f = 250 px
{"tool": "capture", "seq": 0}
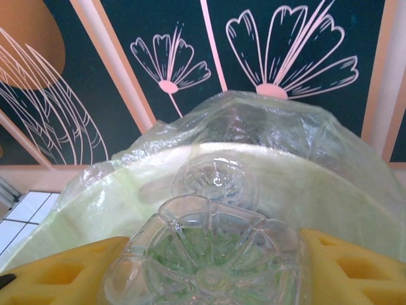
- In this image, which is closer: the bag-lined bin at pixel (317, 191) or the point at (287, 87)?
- the bag-lined bin at pixel (317, 191)
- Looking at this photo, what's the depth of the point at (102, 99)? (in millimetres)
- 424 mm
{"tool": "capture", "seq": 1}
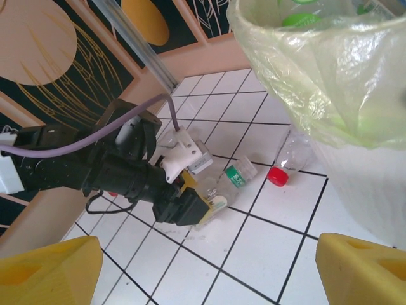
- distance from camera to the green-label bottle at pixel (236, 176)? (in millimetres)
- 443 mm
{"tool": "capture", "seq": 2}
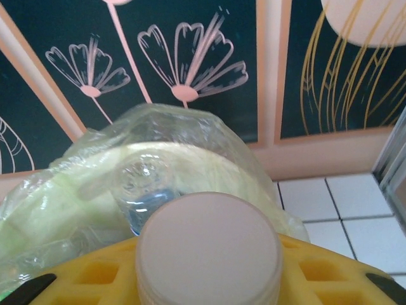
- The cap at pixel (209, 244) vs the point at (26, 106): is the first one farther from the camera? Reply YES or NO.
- NO
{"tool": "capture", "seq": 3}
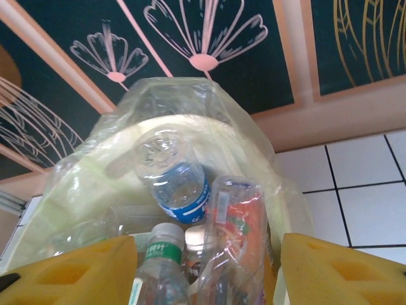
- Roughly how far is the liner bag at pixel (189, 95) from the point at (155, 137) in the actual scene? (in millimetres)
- 82 mm
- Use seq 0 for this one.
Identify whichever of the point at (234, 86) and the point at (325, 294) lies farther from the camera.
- the point at (234, 86)
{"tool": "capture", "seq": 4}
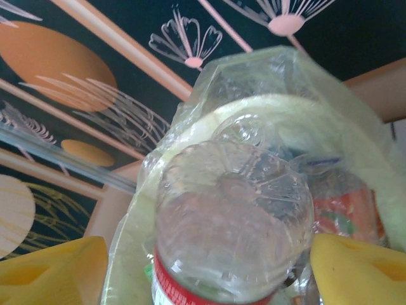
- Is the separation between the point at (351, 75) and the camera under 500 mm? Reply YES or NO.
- YES
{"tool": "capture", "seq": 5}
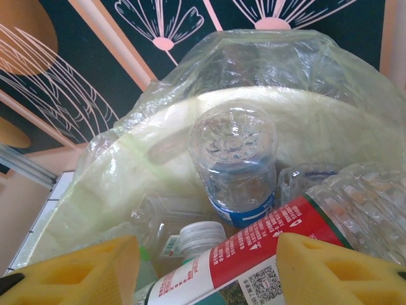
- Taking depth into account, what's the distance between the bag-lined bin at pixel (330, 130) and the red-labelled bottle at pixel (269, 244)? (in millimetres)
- 89 mm
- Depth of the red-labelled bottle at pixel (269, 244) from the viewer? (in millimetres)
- 121 mm
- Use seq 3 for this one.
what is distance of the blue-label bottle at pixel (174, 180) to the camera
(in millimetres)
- 280 mm
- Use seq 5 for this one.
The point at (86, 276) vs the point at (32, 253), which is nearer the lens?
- the point at (86, 276)
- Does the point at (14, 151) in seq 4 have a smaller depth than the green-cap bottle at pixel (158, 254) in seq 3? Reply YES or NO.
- NO
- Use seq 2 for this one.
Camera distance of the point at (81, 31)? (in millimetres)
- 327 mm
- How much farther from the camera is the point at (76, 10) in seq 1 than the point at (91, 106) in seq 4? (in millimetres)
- 146 mm
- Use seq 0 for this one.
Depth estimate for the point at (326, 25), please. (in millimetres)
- 266 mm
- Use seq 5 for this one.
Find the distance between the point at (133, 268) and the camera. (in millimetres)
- 87 mm
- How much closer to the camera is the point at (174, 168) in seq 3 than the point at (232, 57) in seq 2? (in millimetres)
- 75 mm
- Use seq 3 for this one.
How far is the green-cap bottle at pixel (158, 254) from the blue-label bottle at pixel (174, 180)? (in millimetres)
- 78 mm
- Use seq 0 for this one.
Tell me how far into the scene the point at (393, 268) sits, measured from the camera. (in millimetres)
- 64 mm
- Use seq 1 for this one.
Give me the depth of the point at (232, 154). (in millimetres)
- 535 mm
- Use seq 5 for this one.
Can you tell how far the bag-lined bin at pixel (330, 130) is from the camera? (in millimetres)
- 163 mm
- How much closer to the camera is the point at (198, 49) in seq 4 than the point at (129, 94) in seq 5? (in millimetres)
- 72 mm
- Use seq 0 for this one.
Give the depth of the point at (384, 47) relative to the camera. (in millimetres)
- 266 mm
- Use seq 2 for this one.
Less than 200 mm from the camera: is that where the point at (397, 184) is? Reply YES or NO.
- NO
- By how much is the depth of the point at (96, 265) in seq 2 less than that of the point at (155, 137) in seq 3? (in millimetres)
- 217 mm
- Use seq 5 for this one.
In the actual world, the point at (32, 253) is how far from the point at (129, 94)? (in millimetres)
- 322 mm
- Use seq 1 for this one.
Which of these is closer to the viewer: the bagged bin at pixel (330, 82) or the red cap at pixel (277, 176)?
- the bagged bin
